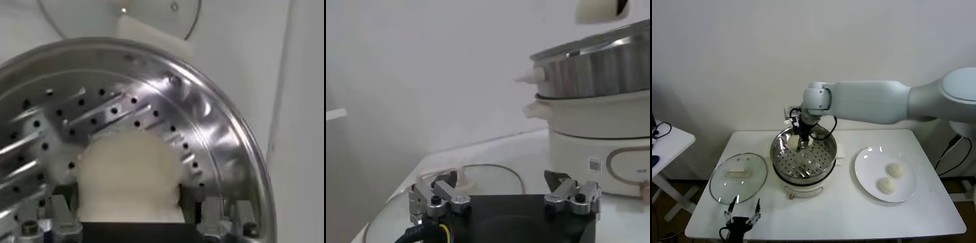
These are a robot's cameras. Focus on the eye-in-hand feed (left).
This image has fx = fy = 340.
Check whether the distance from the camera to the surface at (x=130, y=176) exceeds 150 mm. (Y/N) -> Y
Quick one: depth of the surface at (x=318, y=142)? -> 52.1 cm
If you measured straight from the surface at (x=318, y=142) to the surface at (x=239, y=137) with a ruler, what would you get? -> 25.0 cm
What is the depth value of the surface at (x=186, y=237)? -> 15.9 cm
